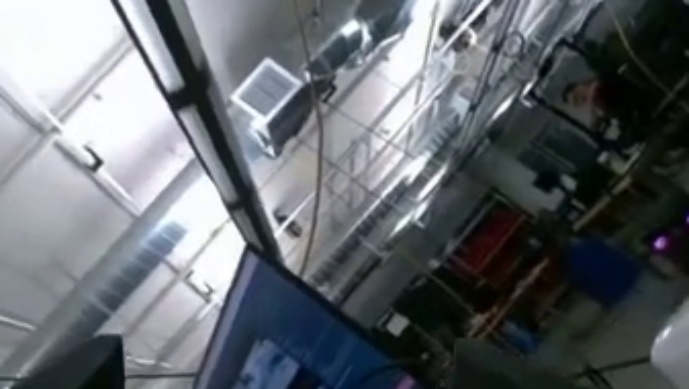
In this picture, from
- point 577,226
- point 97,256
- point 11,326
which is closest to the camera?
point 11,326

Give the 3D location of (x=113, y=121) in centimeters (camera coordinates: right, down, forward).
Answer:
(-131.6, -41.9, 368.5)

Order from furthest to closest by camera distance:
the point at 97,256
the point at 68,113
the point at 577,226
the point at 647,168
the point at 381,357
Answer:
the point at 577,226, the point at 647,168, the point at 97,256, the point at 68,113, the point at 381,357

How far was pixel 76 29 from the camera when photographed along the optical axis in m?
3.104

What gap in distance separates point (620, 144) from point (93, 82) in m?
4.031

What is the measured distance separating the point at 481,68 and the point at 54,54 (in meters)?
3.887

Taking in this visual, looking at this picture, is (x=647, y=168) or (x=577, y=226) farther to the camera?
(x=577, y=226)

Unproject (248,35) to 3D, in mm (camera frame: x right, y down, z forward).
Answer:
(-611, -985, 4212)

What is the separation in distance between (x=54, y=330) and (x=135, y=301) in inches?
29.65

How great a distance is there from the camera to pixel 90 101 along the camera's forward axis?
135.38 inches

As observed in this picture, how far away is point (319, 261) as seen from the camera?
20.223ft

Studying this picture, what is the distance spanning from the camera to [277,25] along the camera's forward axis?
172.49 inches

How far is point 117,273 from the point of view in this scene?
403.0cm

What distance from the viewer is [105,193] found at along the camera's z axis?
403.0 cm

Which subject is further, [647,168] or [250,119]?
[647,168]

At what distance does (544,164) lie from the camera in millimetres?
6076

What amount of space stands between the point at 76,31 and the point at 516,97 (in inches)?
159.86

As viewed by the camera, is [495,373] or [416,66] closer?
[495,373]

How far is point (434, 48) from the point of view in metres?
5.790

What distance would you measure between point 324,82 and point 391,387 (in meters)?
4.009

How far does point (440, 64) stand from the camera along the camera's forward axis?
19.611ft

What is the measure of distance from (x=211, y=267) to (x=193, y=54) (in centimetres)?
276.4

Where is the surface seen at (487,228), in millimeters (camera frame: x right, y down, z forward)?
(1231, 312, 6203)
